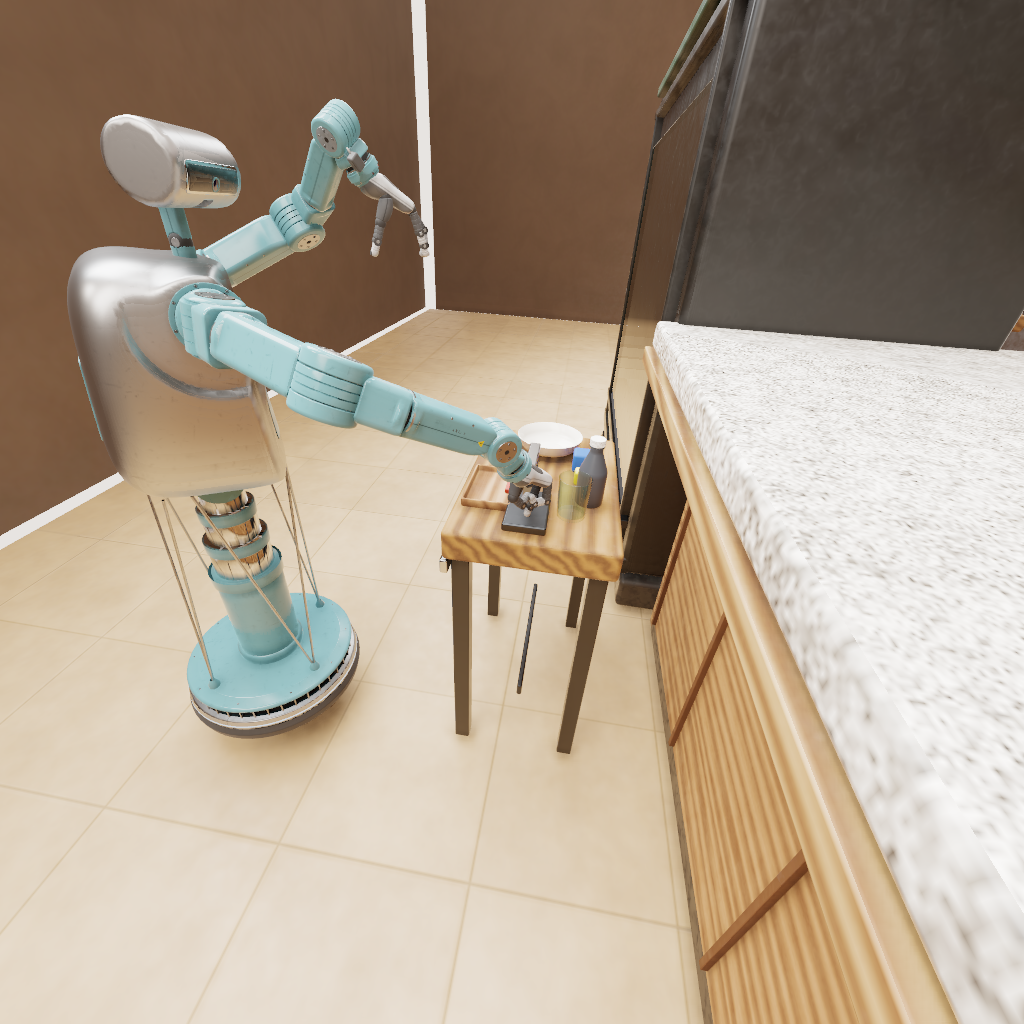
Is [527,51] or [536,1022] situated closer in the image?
[536,1022]

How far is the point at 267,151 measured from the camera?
3528 mm

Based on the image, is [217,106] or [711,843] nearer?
[711,843]

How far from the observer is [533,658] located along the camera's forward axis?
1712mm

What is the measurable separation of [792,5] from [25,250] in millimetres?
3041

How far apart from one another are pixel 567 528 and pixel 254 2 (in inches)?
182.90

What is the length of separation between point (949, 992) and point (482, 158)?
7906mm

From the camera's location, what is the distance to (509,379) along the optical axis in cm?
453.1

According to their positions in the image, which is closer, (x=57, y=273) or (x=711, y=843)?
(x=711, y=843)

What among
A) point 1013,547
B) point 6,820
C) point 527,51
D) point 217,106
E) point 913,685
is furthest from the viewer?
point 527,51

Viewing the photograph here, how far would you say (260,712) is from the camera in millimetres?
1243

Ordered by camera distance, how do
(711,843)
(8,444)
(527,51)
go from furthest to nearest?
(527,51)
(8,444)
(711,843)

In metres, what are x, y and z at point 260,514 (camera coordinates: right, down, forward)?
(-1.312, 0.013, 2.393)

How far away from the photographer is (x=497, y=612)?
1864 millimetres

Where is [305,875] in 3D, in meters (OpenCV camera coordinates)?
(-0.508, 0.893, 1.128)

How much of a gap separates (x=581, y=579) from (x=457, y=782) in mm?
773

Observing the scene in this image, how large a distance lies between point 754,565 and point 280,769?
1423 mm

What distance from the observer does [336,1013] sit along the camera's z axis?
0.939m

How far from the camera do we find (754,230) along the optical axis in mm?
1237

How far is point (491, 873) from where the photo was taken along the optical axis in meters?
1.151

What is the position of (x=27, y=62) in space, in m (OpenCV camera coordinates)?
(-2.130, -1.976, 2.017)

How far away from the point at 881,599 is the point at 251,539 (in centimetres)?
122.0

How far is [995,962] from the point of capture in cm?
21.8
